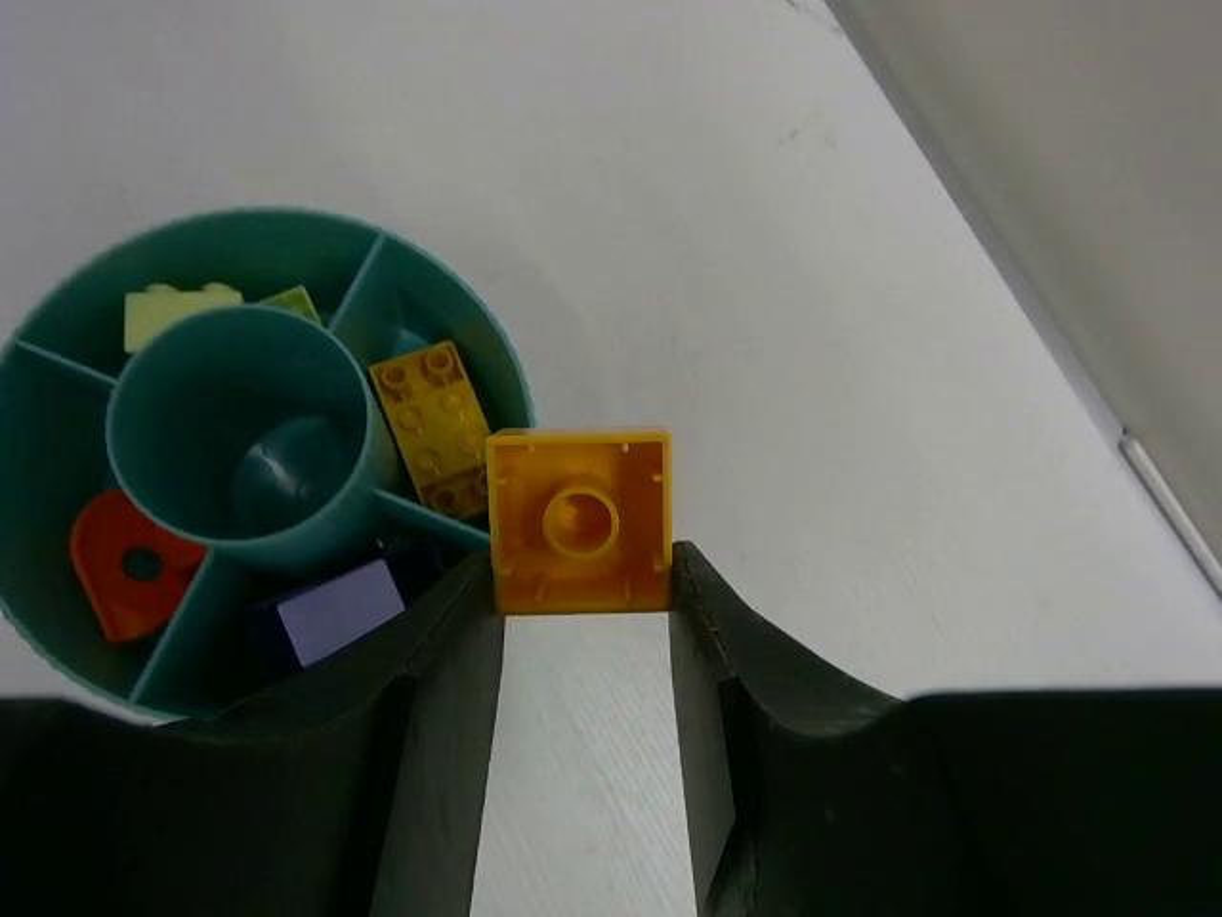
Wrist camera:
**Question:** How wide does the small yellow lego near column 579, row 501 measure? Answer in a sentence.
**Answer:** The small yellow lego near column 579, row 501 measures 0.032 meters across.

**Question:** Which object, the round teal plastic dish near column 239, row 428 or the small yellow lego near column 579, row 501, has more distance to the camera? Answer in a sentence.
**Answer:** Comparing the small yellow lego near column 579, row 501 and the round teal plastic dish near column 239, row 428, the more distant object is the round teal plastic dish.

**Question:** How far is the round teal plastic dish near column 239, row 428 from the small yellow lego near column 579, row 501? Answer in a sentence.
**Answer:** The direct distance between the round teal plastic dish near column 239, row 428 and the small yellow lego near column 579, row 501 works out to 0.172 meters.

